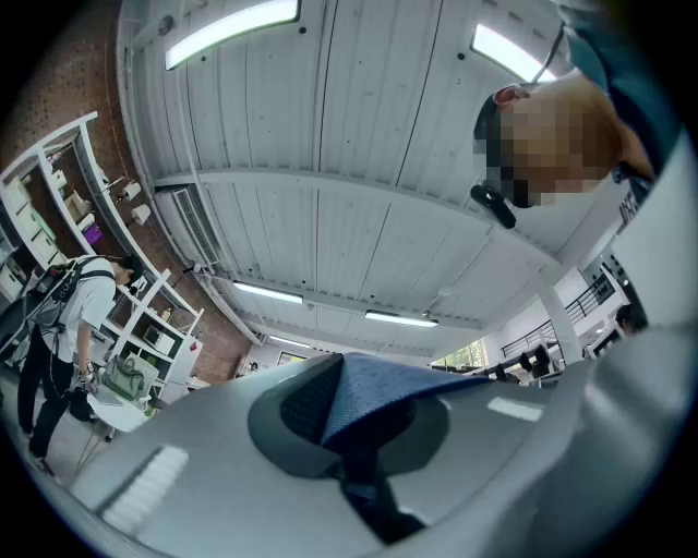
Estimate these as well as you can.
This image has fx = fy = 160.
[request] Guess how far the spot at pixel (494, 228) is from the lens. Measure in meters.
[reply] 1.30
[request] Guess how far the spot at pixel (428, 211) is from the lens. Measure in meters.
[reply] 1.38
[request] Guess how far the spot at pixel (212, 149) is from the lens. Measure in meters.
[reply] 1.26
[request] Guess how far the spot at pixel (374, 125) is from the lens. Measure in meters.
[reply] 1.08
